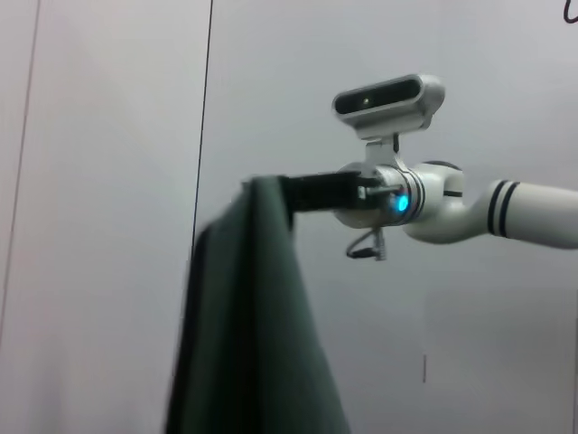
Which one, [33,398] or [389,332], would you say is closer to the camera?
[33,398]

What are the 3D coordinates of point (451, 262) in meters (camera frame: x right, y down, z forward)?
(0.247, 0.064, 0.812)

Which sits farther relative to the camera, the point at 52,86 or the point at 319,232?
the point at 319,232

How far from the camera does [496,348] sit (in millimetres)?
782

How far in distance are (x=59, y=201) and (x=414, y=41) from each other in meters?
0.597

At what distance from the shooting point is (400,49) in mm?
889

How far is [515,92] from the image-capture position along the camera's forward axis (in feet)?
2.780

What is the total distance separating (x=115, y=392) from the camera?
2.354ft

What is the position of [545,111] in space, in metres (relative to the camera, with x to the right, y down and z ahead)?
(0.395, -0.162, 0.836)

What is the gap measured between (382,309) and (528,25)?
49.3 cm

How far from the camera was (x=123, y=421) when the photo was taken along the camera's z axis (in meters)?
0.736

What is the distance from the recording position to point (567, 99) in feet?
2.737

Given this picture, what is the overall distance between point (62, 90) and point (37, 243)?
169 mm

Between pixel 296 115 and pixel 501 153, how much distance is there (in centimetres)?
32.2

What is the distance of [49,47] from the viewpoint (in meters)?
0.586

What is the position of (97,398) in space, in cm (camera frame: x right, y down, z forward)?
(-22.8, 22.1, 68.6)

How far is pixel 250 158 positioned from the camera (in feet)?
2.953

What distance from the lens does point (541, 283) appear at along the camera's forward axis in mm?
783

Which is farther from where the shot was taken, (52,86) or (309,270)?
(309,270)

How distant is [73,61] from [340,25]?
0.462m

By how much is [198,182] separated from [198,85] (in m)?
0.157
